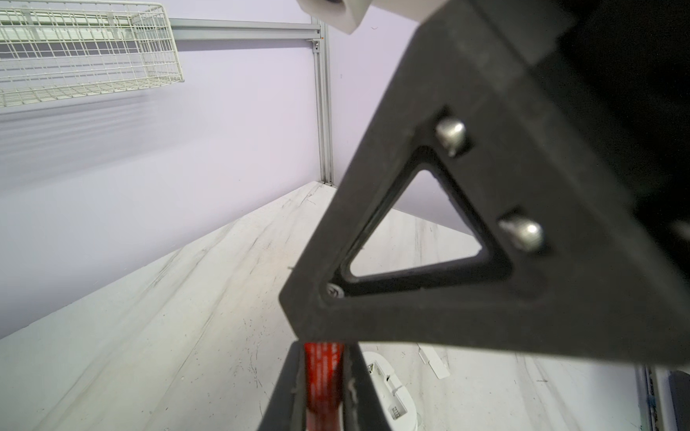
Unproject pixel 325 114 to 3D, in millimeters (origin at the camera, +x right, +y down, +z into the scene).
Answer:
(-61, -286, 785)

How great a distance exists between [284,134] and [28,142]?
0.482 metres

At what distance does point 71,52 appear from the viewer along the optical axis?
354 mm

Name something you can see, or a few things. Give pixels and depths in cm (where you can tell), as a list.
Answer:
- red battery (323, 390): 7.1 cm
- small white lid (432, 359)

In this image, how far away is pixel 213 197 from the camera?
0.605 meters

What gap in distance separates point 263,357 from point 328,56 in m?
0.693

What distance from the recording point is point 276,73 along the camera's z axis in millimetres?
641

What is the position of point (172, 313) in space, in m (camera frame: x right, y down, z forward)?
(-0.283, 0.149, 0.416)

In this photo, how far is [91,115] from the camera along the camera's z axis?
0.397 m

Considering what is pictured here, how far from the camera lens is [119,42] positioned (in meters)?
0.385

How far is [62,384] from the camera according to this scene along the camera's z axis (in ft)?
1.058

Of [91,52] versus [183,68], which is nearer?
[91,52]

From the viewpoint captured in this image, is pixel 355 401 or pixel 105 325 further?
pixel 105 325

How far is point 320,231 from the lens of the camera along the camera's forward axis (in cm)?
7.2

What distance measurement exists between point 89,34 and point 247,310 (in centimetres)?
46.1

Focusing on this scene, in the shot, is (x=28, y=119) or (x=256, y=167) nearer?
(x=28, y=119)

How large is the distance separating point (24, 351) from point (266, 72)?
63.8cm

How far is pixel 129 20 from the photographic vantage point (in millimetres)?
371
